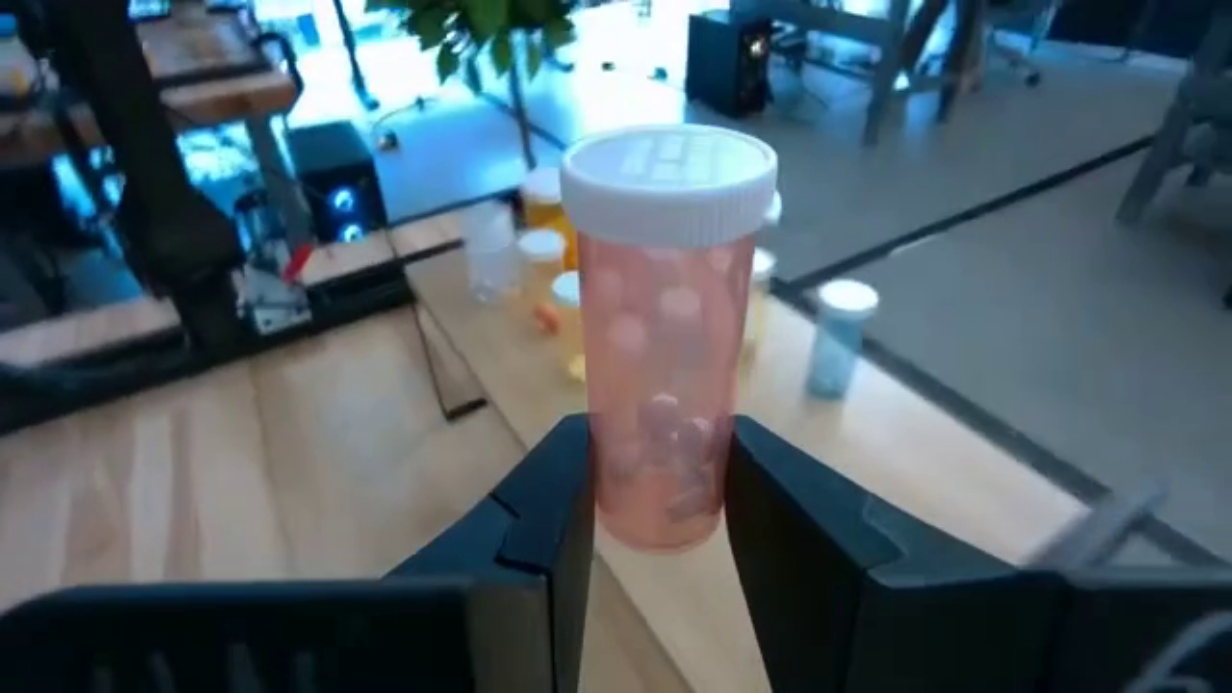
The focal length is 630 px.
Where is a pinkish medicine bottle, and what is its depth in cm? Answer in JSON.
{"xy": [663, 330], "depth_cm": 8.3}
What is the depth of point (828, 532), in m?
0.07
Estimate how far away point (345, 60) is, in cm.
354.4
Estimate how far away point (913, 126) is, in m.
3.26
